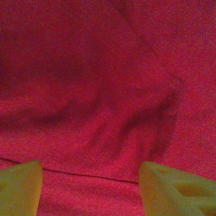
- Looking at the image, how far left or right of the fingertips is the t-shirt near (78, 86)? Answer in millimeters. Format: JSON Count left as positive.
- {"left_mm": 10}
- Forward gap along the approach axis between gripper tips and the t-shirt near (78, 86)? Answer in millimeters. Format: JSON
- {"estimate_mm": 73}
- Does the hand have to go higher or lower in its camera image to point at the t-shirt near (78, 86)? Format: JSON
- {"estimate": "up"}
